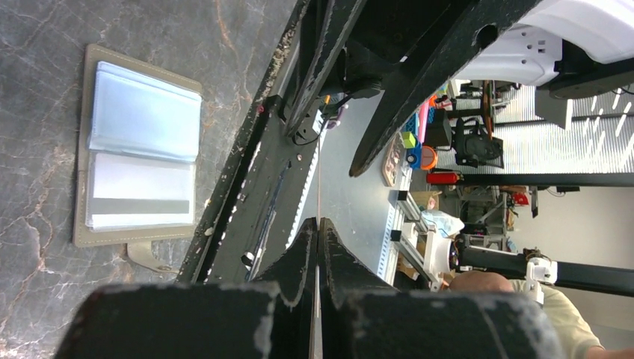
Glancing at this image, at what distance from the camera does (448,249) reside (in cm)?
102.5

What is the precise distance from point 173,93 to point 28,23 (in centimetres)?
10.7

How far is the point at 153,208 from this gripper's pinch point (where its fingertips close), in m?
0.204

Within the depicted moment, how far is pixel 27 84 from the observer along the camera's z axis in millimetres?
222

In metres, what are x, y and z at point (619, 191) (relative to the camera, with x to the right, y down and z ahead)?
(3.352, 0.122, 3.621)

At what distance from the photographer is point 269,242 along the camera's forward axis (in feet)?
1.410

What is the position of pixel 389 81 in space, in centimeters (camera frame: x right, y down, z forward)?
(3.5, -5.2, 16.8)

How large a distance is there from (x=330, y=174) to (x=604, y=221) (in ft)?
14.429

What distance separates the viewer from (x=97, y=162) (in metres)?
0.252

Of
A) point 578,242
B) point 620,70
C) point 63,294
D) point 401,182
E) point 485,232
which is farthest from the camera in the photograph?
point 485,232

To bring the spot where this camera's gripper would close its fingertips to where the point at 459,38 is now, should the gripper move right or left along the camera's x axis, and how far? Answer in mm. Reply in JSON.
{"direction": "right", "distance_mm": 58}

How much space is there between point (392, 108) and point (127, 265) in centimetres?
26.4

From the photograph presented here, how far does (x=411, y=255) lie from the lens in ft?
2.984

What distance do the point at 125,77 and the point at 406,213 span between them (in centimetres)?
78.5

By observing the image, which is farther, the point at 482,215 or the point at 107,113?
the point at 482,215

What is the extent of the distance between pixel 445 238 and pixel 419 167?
0.287 m

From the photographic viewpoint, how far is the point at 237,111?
0.387m

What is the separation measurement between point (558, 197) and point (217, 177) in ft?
15.176

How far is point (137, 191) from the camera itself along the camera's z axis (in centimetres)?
27.6

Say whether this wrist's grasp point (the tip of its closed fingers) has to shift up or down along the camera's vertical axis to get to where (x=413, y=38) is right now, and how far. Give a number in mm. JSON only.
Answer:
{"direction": "up", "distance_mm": 93}

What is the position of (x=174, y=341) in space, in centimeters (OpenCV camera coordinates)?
(-1.4, 1.5, 3.0)

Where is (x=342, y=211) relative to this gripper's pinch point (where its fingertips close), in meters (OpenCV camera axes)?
(0.038, 0.038, 0.452)

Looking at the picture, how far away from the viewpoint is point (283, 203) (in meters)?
0.455

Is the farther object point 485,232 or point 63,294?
point 485,232

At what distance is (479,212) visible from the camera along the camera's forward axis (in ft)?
14.418

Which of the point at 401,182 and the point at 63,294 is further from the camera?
the point at 401,182

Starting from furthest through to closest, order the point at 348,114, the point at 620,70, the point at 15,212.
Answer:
the point at 348,114 → the point at 620,70 → the point at 15,212
